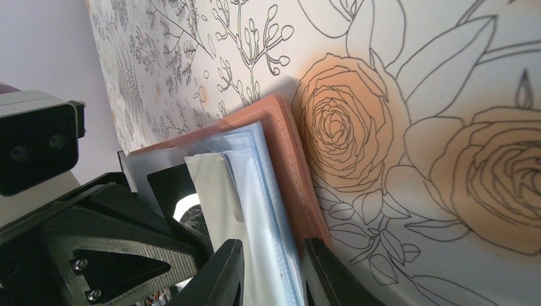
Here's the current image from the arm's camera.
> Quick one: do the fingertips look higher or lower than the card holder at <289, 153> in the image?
lower
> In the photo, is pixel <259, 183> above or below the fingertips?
above
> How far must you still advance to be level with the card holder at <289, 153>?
about 0.9 centimetres
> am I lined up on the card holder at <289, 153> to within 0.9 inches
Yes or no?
no
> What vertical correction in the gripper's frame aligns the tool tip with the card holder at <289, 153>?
up 3.4 centimetres
